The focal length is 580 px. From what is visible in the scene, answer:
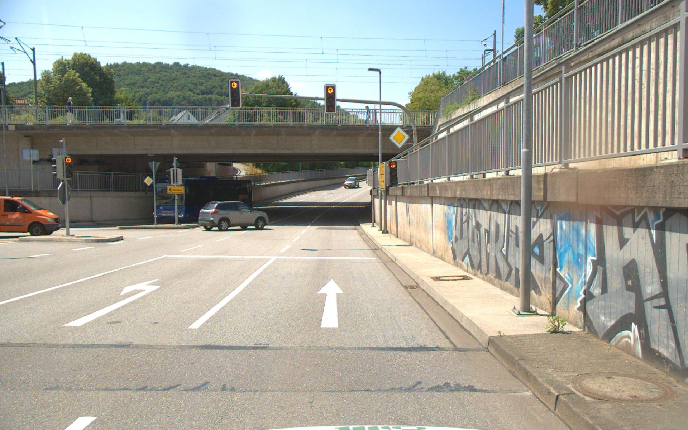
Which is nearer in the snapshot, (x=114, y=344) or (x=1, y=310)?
(x=114, y=344)

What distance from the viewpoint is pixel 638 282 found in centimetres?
535

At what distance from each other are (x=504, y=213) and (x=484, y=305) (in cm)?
204

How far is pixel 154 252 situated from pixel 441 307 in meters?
12.4

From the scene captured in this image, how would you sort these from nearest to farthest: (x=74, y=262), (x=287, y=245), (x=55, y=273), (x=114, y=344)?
(x=114, y=344) → (x=55, y=273) → (x=74, y=262) → (x=287, y=245)

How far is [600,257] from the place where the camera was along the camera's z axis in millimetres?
6121

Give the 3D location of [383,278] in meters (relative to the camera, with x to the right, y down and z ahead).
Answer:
(0.73, 1.36, 12.38)

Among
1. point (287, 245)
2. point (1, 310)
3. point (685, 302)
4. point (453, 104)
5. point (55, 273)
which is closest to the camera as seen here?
point (685, 302)

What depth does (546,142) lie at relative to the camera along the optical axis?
7.84m

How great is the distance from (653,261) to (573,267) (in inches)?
69.5

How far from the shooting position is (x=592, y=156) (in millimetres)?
6418

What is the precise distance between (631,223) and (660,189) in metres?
0.72

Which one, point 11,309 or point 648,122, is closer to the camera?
point 648,122

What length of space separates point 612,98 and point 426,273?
22.2ft

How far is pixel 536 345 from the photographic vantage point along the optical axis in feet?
19.0

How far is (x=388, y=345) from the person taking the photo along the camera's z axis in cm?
655

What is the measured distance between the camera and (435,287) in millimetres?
10170

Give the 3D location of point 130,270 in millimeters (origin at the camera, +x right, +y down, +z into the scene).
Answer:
(-5129, 1313, 13582)

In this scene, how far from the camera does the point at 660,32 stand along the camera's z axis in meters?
5.03

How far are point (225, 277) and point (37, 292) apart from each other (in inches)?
148

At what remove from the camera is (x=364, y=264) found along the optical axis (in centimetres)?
1541

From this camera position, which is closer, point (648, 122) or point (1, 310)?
point (648, 122)

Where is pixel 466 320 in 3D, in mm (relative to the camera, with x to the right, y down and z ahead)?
(1545, 1371, 7654)
